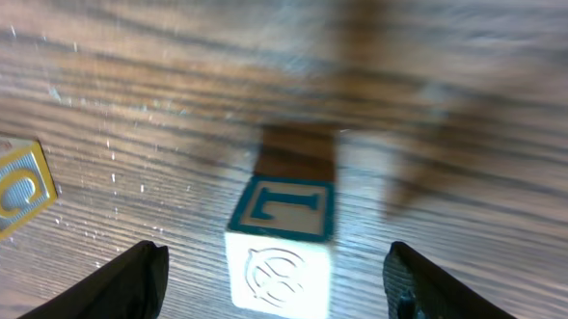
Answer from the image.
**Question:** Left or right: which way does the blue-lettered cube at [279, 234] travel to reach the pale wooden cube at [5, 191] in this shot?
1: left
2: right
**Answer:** 1

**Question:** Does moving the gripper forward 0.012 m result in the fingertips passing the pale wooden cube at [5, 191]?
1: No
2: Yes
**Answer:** 1

